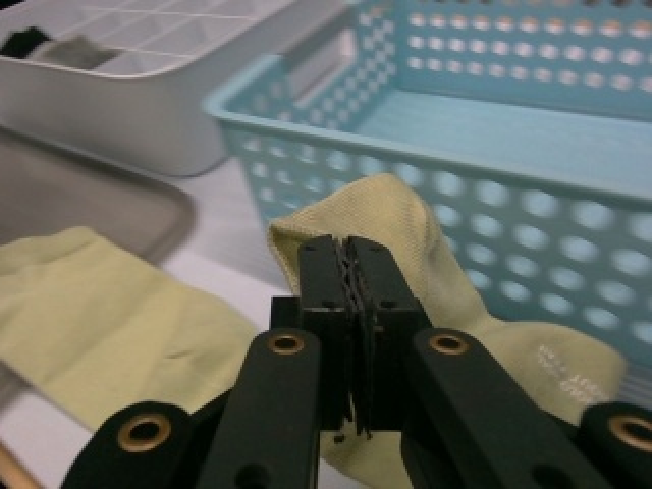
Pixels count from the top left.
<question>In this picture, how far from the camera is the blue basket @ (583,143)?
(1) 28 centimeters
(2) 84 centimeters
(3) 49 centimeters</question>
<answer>(1)</answer>
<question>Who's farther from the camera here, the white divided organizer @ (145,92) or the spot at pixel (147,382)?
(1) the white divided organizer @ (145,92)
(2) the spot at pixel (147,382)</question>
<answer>(1)</answer>
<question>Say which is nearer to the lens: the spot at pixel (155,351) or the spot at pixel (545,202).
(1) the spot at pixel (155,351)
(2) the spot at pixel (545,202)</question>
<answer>(2)</answer>
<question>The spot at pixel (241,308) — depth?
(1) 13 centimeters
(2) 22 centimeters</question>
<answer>(2)</answer>
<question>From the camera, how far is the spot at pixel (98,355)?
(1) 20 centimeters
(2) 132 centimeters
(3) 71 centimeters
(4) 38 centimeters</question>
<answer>(1)</answer>
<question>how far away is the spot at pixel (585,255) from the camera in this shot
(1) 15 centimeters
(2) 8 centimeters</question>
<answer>(1)</answer>
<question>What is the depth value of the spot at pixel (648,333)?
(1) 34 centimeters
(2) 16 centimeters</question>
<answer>(2)</answer>
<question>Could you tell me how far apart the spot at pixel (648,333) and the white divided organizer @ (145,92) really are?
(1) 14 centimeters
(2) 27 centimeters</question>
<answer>(2)</answer>
